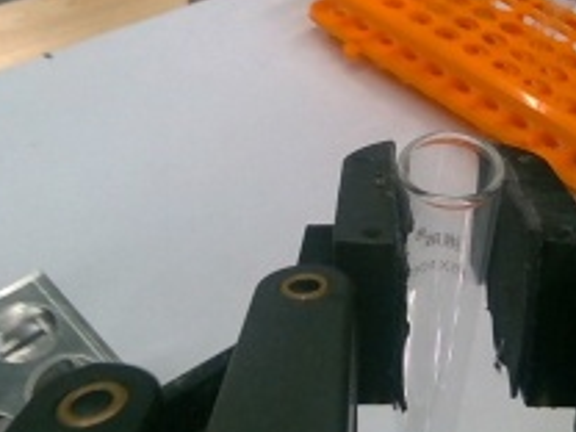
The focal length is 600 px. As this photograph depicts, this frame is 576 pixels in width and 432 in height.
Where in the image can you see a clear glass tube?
(438, 270)

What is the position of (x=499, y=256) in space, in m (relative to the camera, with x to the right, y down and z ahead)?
(0.033, 0.006, 0.091)

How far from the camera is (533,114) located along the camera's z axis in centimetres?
32.5

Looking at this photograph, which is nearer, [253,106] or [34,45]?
[253,106]

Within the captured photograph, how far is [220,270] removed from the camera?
0.974 feet

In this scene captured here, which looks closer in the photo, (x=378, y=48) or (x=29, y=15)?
(x=378, y=48)

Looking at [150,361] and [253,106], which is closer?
[150,361]

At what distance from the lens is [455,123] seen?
0.379 metres

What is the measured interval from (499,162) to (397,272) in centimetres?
3.1

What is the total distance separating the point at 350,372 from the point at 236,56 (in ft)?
1.226

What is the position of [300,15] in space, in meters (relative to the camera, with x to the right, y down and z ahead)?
(0.010, -0.153, 0.454)

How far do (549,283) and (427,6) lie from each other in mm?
348

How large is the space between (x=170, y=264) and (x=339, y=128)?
0.137 metres

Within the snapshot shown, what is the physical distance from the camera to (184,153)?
34.8cm

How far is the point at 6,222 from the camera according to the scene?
309 millimetres

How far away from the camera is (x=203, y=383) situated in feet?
0.244

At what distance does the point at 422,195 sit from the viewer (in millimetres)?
89

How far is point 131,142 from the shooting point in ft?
1.150
